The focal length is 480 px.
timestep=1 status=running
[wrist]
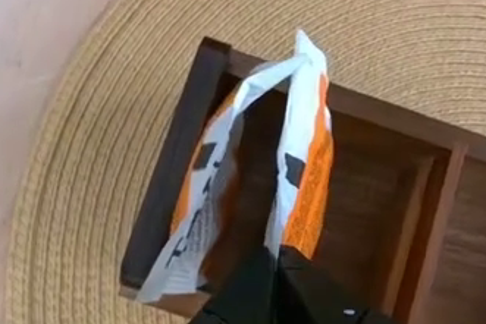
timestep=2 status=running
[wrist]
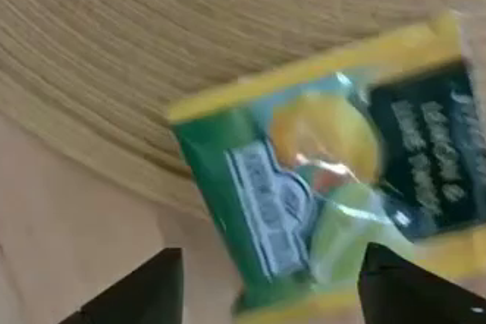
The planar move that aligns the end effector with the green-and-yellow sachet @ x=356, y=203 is twenty-one millimetres to the right and nine millimetres up.
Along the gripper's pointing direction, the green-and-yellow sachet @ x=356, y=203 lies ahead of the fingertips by twenty-two millimetres.
